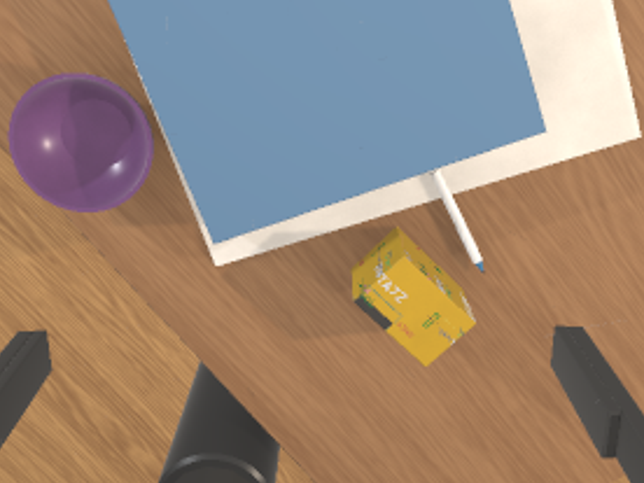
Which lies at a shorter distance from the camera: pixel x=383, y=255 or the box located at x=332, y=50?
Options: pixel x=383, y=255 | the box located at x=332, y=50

the box located at x=332, y=50

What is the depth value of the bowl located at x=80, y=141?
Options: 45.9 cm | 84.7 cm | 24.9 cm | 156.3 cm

45.9 cm

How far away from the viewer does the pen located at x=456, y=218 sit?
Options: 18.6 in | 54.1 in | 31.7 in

18.6 in

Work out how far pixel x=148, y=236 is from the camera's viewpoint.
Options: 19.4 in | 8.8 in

19.4 in

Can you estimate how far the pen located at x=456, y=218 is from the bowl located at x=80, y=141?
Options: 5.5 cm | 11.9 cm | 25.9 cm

25.9 cm

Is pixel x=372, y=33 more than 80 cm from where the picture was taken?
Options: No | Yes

No

